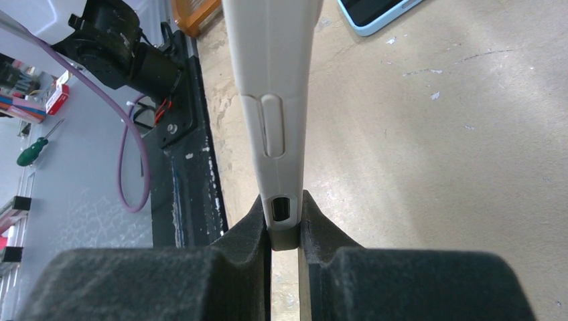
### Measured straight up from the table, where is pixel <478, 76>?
0.0 cm

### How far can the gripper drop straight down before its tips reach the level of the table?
10.6 cm

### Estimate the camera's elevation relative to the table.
23.0 cm

